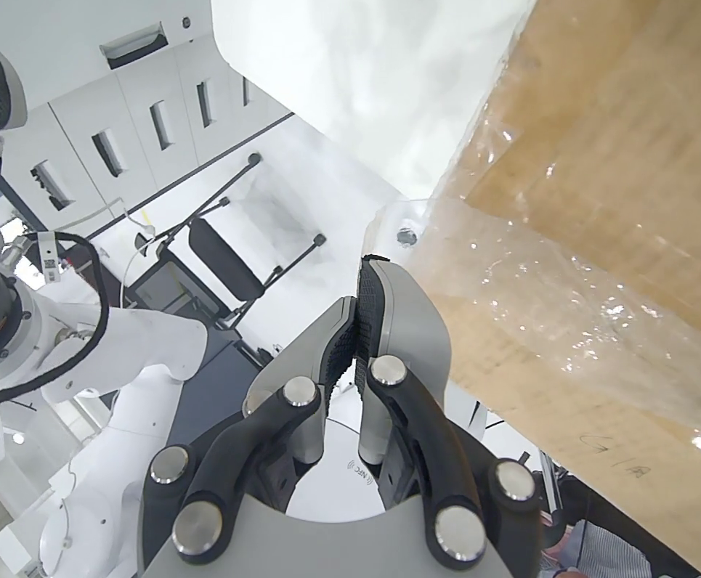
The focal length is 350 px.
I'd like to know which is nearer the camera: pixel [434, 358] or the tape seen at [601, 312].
pixel [434, 358]
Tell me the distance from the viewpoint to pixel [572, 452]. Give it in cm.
approx. 21.4 cm
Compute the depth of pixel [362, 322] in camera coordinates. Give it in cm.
approx. 11.4 cm
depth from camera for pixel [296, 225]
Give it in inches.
approx. 67.6 in
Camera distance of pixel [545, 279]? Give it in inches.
approx. 5.8 in
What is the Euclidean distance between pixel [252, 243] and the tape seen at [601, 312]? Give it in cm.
approx. 207.8 cm
